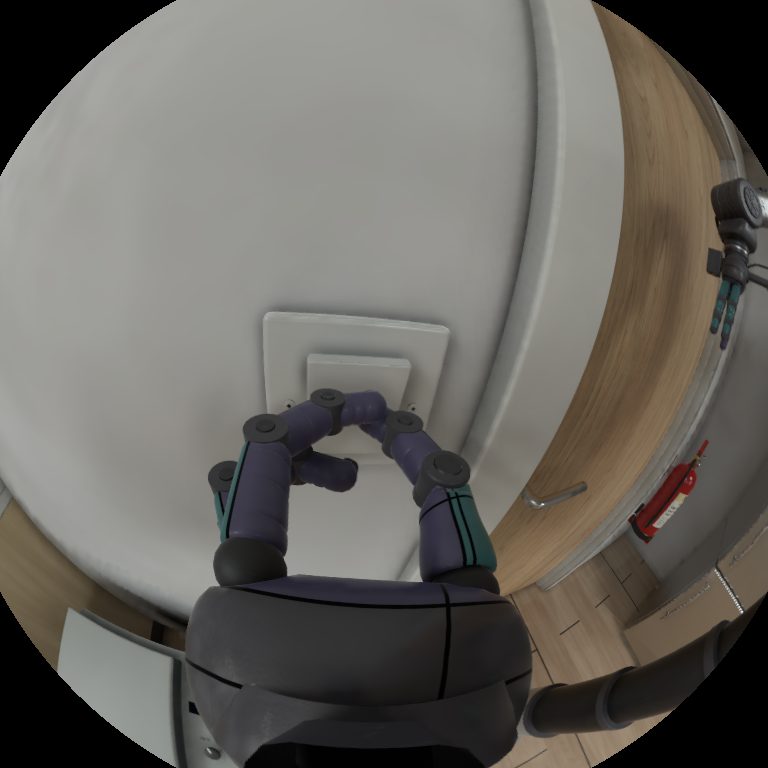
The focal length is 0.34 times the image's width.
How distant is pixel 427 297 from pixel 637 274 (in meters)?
0.320

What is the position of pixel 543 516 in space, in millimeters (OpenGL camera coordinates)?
(323, -268, -417)

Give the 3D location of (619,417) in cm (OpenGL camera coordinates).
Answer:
(40.6, -5.8, -32.3)

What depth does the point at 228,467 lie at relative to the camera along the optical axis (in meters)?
0.061

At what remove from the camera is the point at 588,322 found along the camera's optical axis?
118 millimetres

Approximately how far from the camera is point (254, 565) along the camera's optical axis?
29 millimetres

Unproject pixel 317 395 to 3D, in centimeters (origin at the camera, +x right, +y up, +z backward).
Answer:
(-1.9, -0.3, -7.5)

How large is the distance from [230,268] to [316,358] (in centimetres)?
5.7

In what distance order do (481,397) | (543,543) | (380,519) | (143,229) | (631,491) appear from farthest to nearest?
(631,491), (543,543), (380,519), (481,397), (143,229)

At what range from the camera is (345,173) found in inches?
3.33

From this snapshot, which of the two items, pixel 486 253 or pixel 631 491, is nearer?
pixel 486 253

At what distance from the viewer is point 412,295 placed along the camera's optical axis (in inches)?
4.60

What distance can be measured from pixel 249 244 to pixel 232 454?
0.387 feet

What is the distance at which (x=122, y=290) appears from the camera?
8.0 cm

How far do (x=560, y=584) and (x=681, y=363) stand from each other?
1.305 meters

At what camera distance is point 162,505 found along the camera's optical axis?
0.148 metres

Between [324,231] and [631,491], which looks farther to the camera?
[631,491]

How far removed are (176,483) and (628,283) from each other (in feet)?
1.599

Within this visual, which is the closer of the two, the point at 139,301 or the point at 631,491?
the point at 139,301

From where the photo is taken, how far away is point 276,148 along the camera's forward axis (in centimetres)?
7.2

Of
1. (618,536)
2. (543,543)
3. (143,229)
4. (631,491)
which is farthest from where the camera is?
(618,536)

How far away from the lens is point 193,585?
0.760 ft

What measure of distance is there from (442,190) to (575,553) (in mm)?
1368
